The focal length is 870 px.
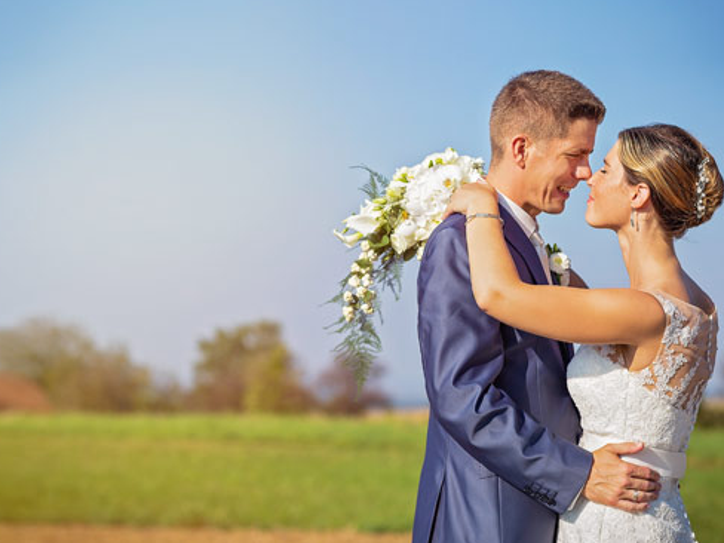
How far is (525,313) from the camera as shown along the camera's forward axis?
2.74 metres

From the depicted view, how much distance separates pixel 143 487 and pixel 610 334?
12341mm

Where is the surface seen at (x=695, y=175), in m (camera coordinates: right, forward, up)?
(1.15, 3.05, 0.33)

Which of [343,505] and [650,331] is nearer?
[650,331]

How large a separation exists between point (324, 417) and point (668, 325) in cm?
1759

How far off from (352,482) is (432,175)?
36.0ft

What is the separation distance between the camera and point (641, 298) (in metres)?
2.86

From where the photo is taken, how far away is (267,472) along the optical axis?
14.9 meters

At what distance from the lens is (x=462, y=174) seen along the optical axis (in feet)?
11.4

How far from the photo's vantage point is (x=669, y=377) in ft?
9.67

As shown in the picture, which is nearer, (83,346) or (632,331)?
(632,331)

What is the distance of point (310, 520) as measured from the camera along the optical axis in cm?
1146

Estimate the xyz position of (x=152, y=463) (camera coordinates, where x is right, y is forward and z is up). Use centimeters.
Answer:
(-387, 1594, -354)

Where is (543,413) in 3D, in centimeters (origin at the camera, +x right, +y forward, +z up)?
(61, 296, -48)

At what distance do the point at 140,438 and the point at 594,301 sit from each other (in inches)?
696

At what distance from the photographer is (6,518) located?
1234cm

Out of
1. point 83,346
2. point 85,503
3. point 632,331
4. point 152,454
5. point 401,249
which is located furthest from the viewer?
point 83,346

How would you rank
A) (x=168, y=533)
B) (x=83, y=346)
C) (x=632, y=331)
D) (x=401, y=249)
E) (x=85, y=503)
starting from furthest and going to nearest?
(x=83, y=346) > (x=85, y=503) > (x=168, y=533) > (x=401, y=249) > (x=632, y=331)

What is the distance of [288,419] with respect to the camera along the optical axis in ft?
65.1

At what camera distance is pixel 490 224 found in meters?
2.91

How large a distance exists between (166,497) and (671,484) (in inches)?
437

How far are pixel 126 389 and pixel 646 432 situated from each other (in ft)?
72.7

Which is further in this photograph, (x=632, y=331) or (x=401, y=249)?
(x=401, y=249)
